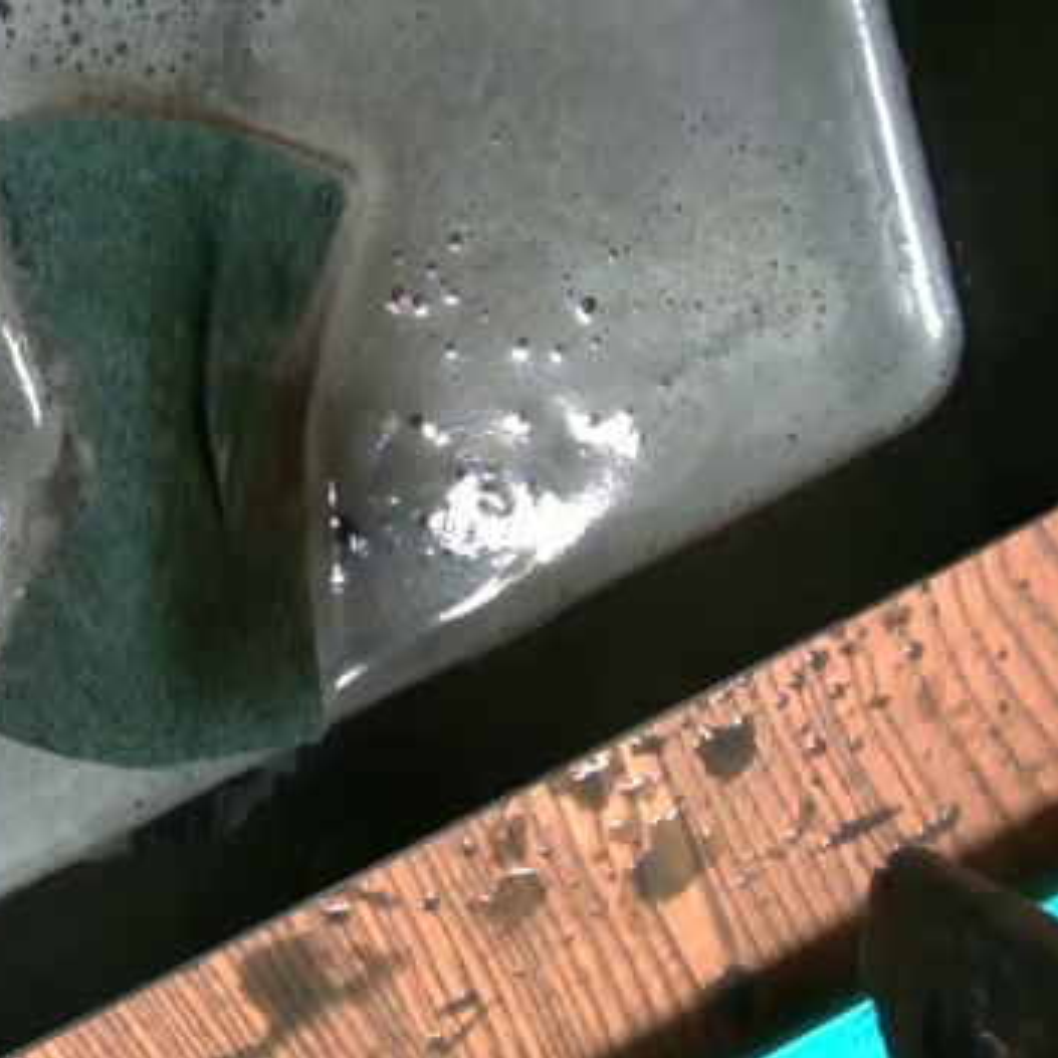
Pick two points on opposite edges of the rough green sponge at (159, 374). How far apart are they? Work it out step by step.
Real size ≈ 8.9 cm
Opposite edges: (159, 122), (159, 764)
Apparent size = 764 − 122 = 642 px
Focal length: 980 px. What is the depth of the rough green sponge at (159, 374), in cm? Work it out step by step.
Distance = focal length × real size ÷ apparent size = 980 × 8.9 ÷ 642 = 13.6 cm
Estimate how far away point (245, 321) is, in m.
0.133
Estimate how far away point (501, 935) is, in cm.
20.8
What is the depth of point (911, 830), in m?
0.222
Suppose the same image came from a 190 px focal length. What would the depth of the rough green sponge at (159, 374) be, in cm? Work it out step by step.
Distance = focal length × real size ÷ apparent size = 190 × 8.9 ÷ 642 = 2.6 cm
